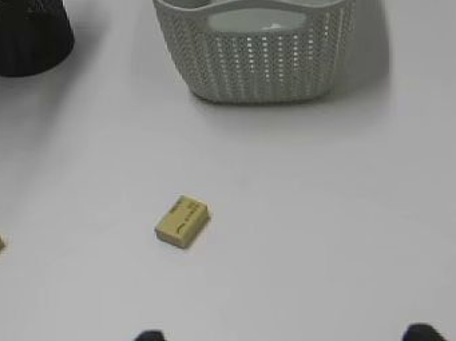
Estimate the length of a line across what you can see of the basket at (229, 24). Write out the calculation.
Physical size ≈ 12.9 cm
Edge pixels: (161, 24), (353, 24)
Apparent size = 353 - 161 = 192 px
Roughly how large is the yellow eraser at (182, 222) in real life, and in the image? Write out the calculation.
Physical size ≈ 3.2 cm
Edge pixels: (168, 242), (198, 202)
Apparent size = √((198 - 168)² + (242 - 202)²) = 50 px
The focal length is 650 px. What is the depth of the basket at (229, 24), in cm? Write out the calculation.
Depth = focal length × physical size / apparent size = 650 × 12.9 / 192 = 43.7 cm
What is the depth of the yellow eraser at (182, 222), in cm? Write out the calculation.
Depth = focal length × physical size / apparent size = 650 × 3.2 / 50 = 41.6 cm
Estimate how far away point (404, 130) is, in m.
0.47
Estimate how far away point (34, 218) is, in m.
0.43
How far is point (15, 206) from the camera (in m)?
0.44
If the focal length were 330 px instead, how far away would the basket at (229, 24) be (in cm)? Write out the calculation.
Depth = focal length × physical size / apparent size = 330 × 12.9 / 192 = 22.2 cm
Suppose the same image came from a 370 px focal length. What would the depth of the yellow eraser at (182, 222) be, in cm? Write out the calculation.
Depth = focal length × physical size / apparent size = 370 × 3.2 / 50 = 23.7 cm
